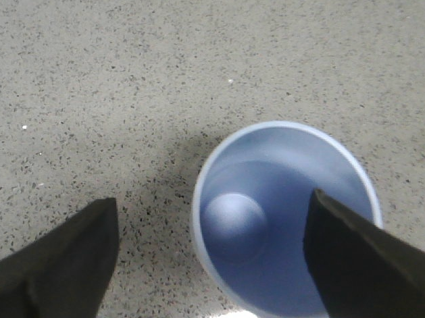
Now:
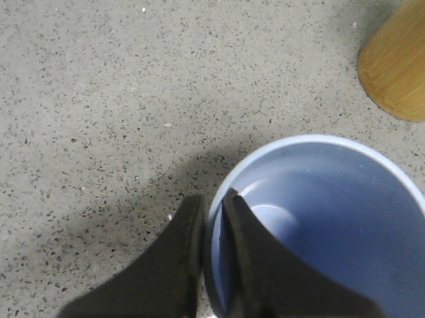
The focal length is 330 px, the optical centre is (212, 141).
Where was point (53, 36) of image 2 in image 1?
[283, 12]
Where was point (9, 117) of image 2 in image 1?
[246, 64]
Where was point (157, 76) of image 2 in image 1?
[355, 63]
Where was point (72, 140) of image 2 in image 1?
[288, 94]
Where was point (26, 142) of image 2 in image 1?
[256, 86]
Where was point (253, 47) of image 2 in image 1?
out of view
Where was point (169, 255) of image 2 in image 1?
on the gripper
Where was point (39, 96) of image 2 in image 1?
[269, 55]
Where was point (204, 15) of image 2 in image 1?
[397, 25]
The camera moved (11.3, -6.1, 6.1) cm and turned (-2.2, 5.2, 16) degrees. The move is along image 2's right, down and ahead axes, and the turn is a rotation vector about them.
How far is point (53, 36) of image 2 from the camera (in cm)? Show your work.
Same point in image 1: (283, 12)
Lens distortion: small
With the camera's turn undone = (283, 12) rotated by (2.2, -5.2, -16) degrees = (213, -12)
Parallax in x = 213 − 53 = 160 px
Pixels from centre = 213 − 212 = 1 px
Depth = (focal length × move right − pixels from centre × move ahead) / parallax = (330 × 11.3 − 1 × 6.1) / 160 = (3729 − 6.1) / 160 = 3722.9 / 160 = 23.3 cm
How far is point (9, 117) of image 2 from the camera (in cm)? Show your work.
Same point in image 1: (246, 64)
Lens distortion: small
With the camera's turn undone = (246, 64) rotated by (2.2, -5.2, -16) degrees = (192, 49)
Parallax in x = 192 − 9 = 183 px
Pixels from centre = 192 − 212 = -20 px
Depth = (focal length × move right − pixels from centre × move ahead) / parallax = (330 × 11.3 − (-20) × 6.1) / 183 = (3729 − (-122)) / 183 = 3851 / 183 = 21.0 cm
